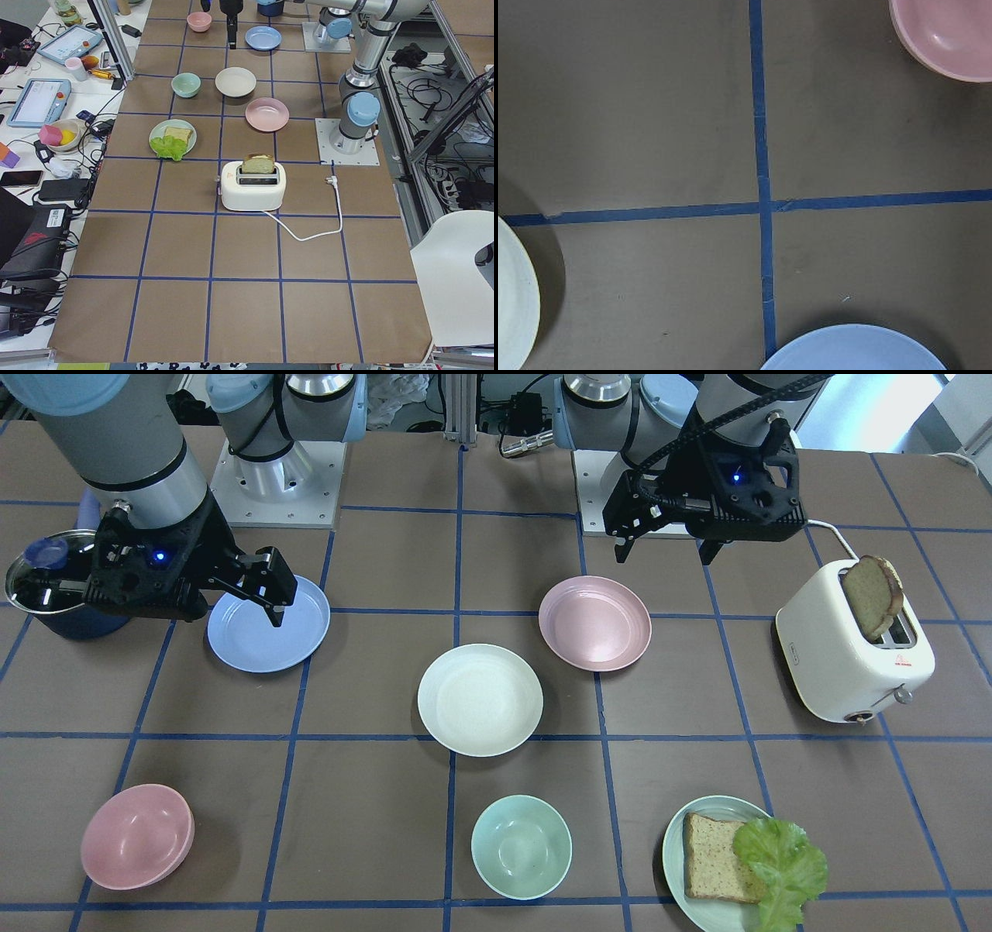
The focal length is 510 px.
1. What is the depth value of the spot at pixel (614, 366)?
17.8 inches
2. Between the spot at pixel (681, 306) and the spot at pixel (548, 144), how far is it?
7.1 inches
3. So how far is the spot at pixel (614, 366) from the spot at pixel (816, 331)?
7.2 inches
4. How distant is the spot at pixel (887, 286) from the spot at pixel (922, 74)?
7.2 inches
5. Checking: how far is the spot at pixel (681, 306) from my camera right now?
17.7 inches
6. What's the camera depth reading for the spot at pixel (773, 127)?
17.3 inches
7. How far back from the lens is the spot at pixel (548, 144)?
17.1 inches
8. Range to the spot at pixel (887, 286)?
17.8 inches
